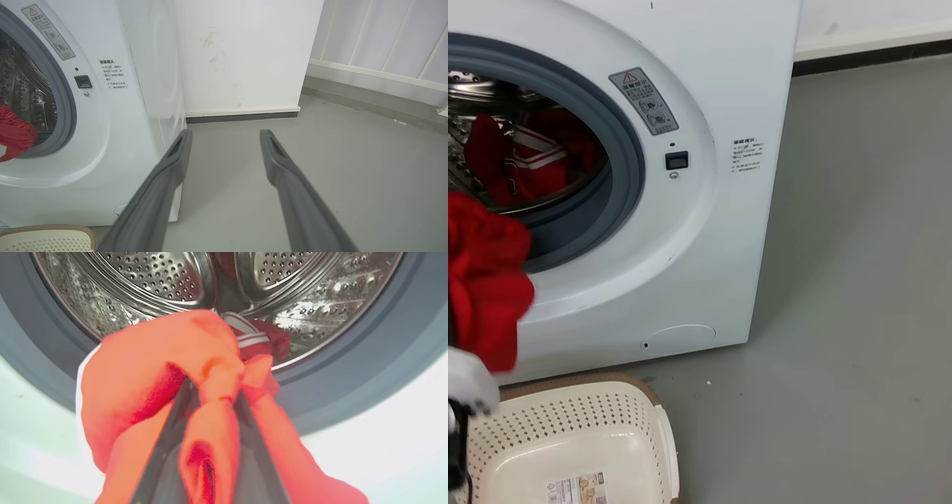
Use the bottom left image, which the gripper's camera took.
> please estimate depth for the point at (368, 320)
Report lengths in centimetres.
27.5
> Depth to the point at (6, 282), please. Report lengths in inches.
7.4
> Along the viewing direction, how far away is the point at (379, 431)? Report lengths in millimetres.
290
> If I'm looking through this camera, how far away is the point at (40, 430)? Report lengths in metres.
0.264
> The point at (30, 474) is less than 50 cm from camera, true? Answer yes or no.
Yes.
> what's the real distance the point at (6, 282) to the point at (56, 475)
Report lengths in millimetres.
184
